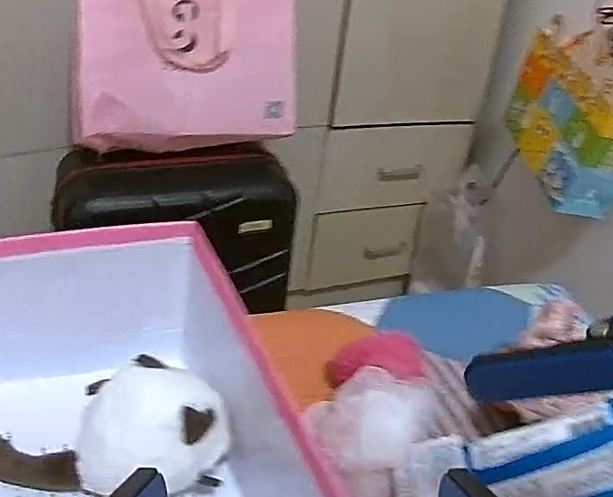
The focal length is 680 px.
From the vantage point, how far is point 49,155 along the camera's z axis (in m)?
1.044

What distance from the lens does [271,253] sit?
40.76 inches

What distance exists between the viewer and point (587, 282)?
112.9cm

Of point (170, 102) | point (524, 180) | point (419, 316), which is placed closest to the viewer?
point (419, 316)

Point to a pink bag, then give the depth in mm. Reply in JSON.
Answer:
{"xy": [190, 55], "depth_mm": 938}

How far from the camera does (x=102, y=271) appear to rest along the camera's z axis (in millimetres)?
391

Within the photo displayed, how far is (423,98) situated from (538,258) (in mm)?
382

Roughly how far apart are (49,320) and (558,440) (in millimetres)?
316

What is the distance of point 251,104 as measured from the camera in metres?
0.980

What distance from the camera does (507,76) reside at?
4.261 feet

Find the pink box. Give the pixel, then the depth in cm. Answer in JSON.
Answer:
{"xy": [288, 417], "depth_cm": 28.7}

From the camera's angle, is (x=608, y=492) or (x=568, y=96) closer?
(x=608, y=492)

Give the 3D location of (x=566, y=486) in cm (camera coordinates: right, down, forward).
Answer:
(14.6, 12.9, 34.1)

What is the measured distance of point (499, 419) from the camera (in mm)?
445

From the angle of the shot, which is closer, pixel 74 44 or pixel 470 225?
pixel 74 44

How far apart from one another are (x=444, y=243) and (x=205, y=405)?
114.1 centimetres

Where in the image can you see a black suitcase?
[180, 209]

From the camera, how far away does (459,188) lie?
1.399m

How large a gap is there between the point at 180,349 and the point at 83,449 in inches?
4.86

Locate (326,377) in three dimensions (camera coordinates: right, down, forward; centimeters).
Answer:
(1.4, 8.9, 46.5)
